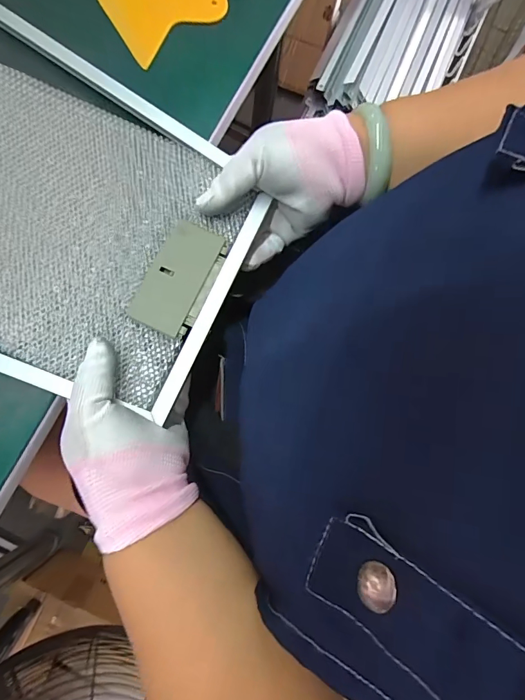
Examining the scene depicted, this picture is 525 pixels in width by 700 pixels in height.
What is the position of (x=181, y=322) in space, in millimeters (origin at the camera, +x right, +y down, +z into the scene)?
(-59, -20, 289)

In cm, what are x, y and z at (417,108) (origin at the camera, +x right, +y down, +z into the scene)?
(11.2, -17.5, 28.7)

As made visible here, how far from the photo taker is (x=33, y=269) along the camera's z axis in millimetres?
296

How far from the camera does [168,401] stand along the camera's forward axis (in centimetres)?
27.6

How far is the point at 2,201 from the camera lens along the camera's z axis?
0.998 ft

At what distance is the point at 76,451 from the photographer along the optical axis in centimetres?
24.0

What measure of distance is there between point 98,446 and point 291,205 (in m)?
0.218

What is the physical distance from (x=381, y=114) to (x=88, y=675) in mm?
791

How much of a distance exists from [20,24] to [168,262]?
0.240 meters

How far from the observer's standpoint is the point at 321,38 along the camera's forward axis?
1.209 metres

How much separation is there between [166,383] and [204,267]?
9.1 cm

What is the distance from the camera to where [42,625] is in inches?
29.51

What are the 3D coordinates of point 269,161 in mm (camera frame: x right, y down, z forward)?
(5, -134, 280)

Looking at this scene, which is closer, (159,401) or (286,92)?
(159,401)

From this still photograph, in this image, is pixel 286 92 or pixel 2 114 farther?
pixel 286 92

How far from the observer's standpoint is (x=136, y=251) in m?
0.300

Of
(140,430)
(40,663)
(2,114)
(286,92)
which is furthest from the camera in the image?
(286,92)

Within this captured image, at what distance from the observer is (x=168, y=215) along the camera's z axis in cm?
30.9

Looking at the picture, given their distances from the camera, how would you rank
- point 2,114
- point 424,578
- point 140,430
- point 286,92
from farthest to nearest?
1. point 286,92
2. point 2,114
3. point 140,430
4. point 424,578

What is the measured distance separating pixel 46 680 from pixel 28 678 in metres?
0.026

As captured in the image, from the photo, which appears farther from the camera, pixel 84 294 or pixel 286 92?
pixel 286 92

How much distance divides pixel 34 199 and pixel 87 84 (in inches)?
4.32

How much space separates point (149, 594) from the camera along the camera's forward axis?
0.738 feet
